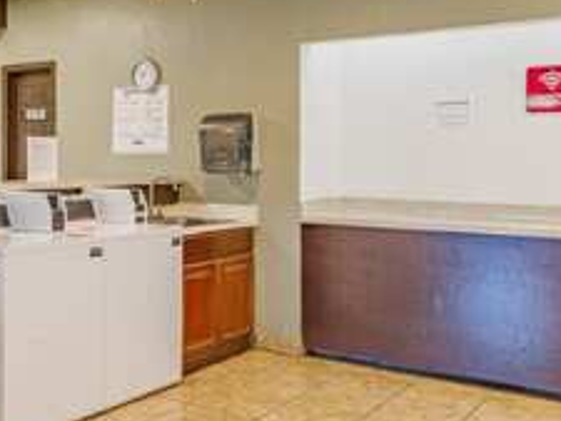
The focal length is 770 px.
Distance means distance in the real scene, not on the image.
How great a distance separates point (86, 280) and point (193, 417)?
34.0 inches

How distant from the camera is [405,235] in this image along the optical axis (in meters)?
4.73

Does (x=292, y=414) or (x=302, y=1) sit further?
(x=302, y=1)

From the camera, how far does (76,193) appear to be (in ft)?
14.7

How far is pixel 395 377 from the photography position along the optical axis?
15.6 feet

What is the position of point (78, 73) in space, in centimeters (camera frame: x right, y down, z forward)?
(-158, -107, 580)

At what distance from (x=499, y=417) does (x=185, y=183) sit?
7.89ft

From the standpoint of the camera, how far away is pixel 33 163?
249 inches

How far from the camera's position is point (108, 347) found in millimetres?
3906

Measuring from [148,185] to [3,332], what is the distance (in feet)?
6.58

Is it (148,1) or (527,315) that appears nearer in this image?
(527,315)

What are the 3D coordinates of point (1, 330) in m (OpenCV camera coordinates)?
(-1.22, 0.52, 3.30)

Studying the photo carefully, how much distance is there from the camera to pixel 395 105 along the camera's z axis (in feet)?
17.2

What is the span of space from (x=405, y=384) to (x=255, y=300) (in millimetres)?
1082

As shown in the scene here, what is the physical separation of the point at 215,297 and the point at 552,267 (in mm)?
1842

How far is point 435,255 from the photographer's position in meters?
4.66

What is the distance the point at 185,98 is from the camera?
5.32 m

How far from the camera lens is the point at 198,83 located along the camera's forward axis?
526 centimetres

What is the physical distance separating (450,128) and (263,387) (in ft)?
6.56

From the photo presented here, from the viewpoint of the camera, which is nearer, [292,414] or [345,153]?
[292,414]

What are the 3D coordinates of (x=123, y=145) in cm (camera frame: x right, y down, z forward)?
(-118, -48, 565)
